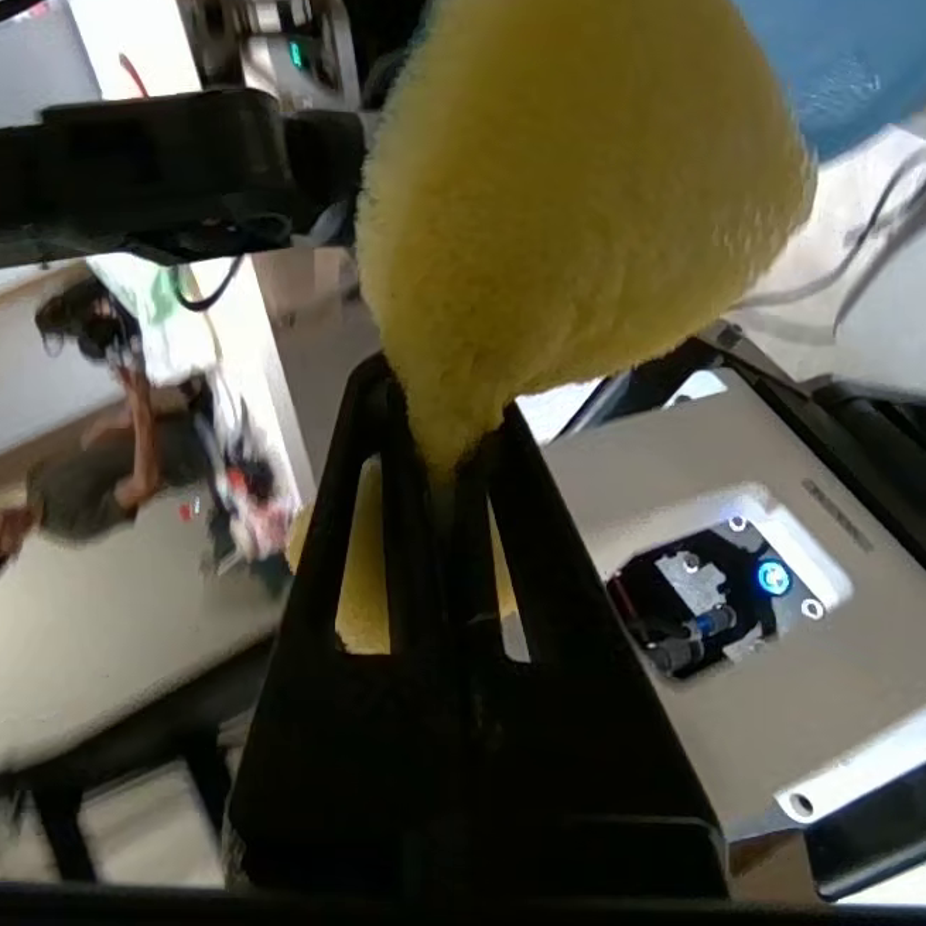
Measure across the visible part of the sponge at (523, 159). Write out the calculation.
Actual span ≈ 4.8 cm
Endpoints: (359, 252), (749, 33)
Span in pixels = √((749 − 359)² + (252 − 33)²) = 447 px
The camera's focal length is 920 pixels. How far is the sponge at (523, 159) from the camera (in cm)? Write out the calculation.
Distance from the camera = focal length × actual span ÷ span in pixels = 920 × 4.8 ÷ 447 = 9.9 cm
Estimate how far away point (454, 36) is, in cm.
9.5
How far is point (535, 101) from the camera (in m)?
0.093
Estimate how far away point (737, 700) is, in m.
0.311
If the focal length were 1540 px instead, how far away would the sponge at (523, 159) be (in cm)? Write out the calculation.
Distance from the camera = focal length × actual span ÷ span in pixels = 1540 × 4.8 ÷ 447 = 16.5 cm
